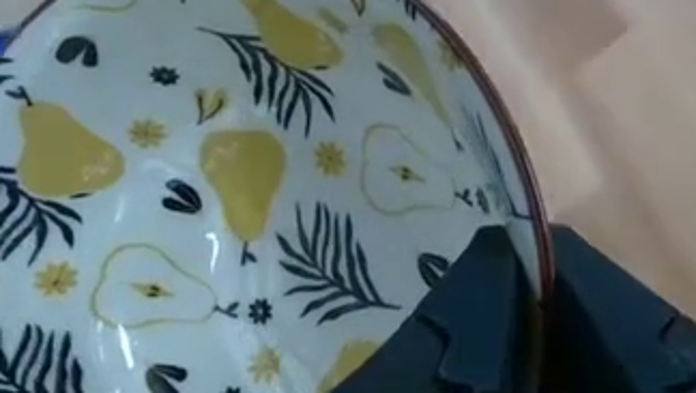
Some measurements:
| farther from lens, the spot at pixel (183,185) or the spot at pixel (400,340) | spot at pixel (183,185) |
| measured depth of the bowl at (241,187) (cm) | 15 |
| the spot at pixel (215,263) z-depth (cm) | 15 |
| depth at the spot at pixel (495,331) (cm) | 7 |
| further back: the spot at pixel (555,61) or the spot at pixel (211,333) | spot at pixel (555,61) |
